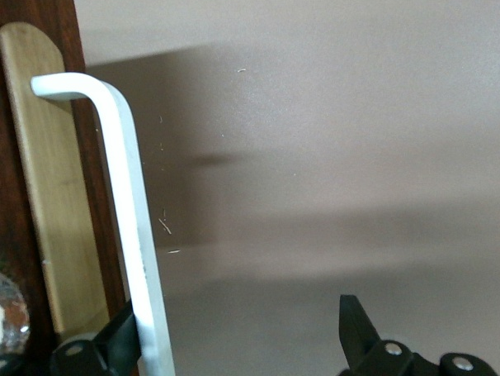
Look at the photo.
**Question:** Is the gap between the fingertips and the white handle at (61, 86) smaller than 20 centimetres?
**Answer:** Yes.

